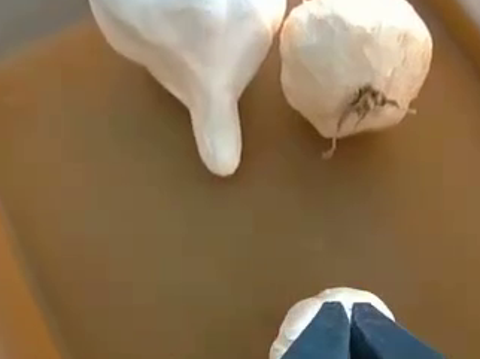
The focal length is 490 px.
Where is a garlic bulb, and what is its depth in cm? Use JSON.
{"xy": [354, 33], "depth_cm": 13.2}
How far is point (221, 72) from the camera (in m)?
0.148
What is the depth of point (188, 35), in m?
0.141
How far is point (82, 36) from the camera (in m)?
0.174
